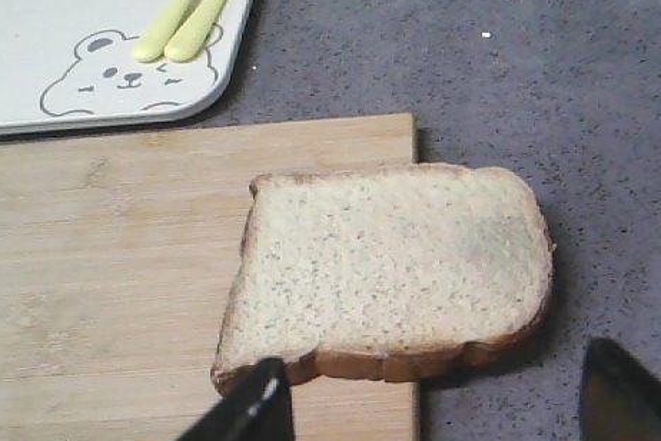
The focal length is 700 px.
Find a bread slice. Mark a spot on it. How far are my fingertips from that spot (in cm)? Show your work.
Where the fingertips would meet: at (445, 401), depth ≈ 11.7 cm
Bread slice: at (411, 271), depth ≈ 29.8 cm
Ahead = object depth − fingertip depth = 29.8 − 11.7 = 18.1 cm
Right of the fingertips ≈ -1.0 cm
Down from the fingertips ≈ -0.5 cm
Distance = √(ahead² + right² + down²) = √(18.1² + (-1.0)² + (-0.5)²) = 18.1 cm
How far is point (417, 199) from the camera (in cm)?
32.4
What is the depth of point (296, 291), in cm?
29.7
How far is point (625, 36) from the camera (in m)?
0.447
